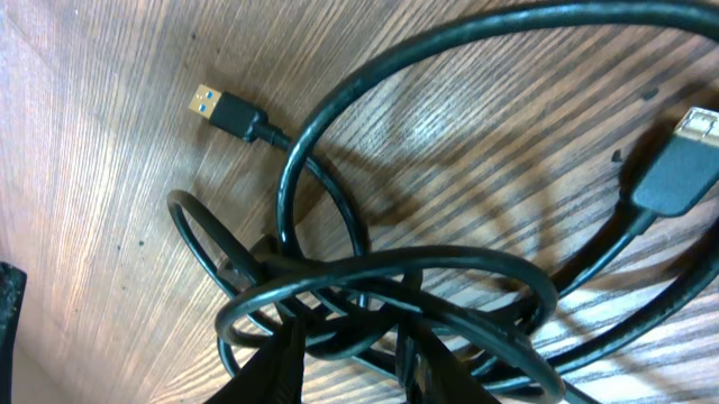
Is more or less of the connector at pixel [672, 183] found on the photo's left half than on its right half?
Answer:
less
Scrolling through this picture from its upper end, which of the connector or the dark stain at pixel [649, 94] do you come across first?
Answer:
the dark stain
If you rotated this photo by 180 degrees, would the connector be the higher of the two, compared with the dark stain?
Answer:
yes
